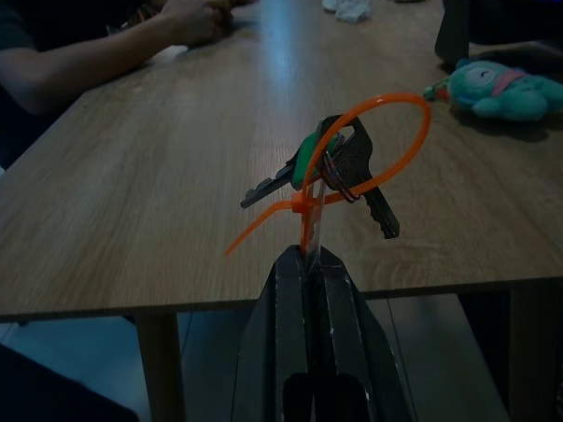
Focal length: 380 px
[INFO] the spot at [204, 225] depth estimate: 29.7 centimetres.
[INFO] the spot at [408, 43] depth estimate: 57.4 centimetres.
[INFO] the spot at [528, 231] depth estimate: 25.5 centimetres.
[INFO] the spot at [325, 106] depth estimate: 44.5 centimetres.
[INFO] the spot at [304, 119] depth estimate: 42.4 centimetres.
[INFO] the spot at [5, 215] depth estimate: 33.1 centimetres.
